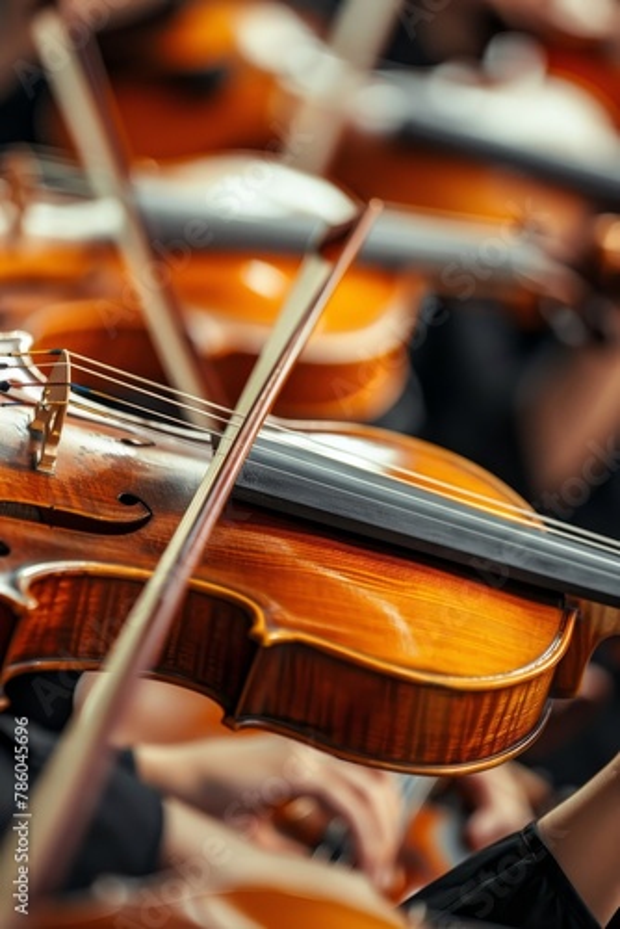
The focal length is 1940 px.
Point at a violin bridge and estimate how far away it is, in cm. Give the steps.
Location: (51, 413)
Edges: (41, 469), (64, 350)
Apparent span = sqrt((64 - 41)^2 + (469 - 350)^2) = 121 px
Actual span: about 3.7 cm
Distance from the camera = focal length * actual span / apparent span = 1940 * 3.7 / 121 = 59.3 cm
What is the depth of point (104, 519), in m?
0.585
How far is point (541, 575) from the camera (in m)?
0.608
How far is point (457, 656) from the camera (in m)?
0.584
